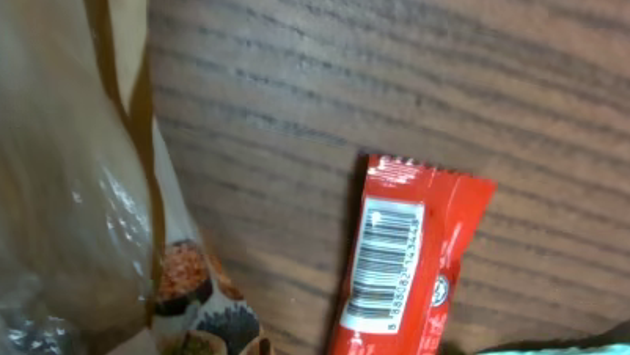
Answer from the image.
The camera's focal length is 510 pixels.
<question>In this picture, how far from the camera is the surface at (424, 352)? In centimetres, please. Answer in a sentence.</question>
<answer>Along the camera's viewing axis, the surface at (424, 352) is 13.2cm out.</answer>
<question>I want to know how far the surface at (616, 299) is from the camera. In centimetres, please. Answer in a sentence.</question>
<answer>The scene depth at the surface at (616, 299) is 16.2cm.</answer>
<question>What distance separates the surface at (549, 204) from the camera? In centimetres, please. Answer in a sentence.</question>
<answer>In this image, the depth of the surface at (549, 204) is roughly 14.7cm.</answer>
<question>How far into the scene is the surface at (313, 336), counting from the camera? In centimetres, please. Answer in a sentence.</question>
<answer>The camera is separated from the surface at (313, 336) by 13.3cm.</answer>
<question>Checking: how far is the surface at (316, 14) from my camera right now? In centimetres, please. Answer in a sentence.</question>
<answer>Looking through the camera, the surface at (316, 14) is about 11.7cm away.</answer>
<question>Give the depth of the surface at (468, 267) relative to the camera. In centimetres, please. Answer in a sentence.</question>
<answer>The surface at (468, 267) sits 14.3cm from the camera.</answer>
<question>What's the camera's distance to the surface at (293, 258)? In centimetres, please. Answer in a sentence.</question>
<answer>The range from the camera to the surface at (293, 258) is 12.7cm.</answer>
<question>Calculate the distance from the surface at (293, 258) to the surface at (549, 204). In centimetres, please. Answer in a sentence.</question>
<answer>Taking depth into account, the surface at (293, 258) and the surface at (549, 204) are 7.3cm apart.</answer>
